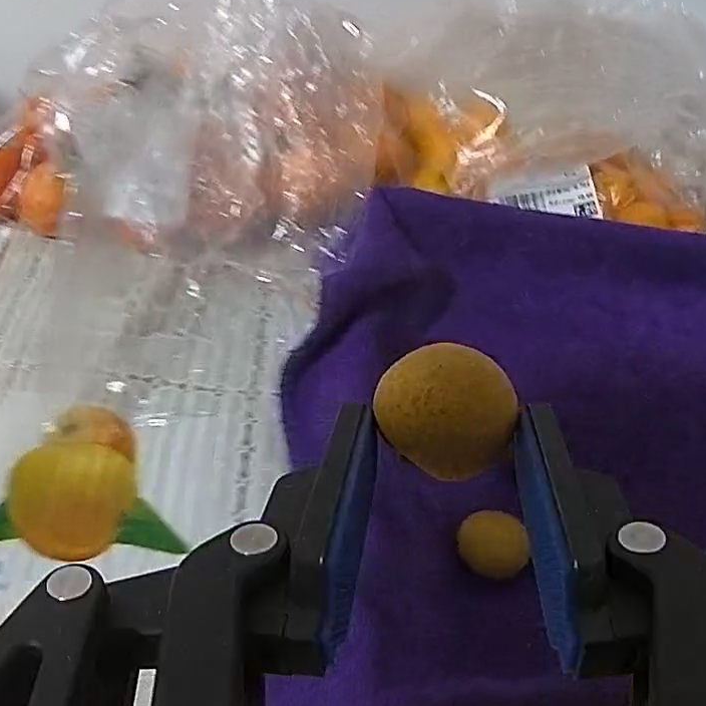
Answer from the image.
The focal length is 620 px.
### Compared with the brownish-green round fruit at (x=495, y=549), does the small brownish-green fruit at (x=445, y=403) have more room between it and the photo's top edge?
No.

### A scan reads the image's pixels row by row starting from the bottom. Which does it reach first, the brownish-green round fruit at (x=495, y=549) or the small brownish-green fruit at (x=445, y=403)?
The brownish-green round fruit.

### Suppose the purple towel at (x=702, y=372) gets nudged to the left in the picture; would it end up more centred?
Yes.

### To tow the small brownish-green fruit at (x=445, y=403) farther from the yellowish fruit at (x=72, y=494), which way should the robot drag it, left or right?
Right.

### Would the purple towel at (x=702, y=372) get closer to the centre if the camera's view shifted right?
Yes.

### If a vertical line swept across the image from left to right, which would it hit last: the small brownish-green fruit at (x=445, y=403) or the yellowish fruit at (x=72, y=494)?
The small brownish-green fruit.

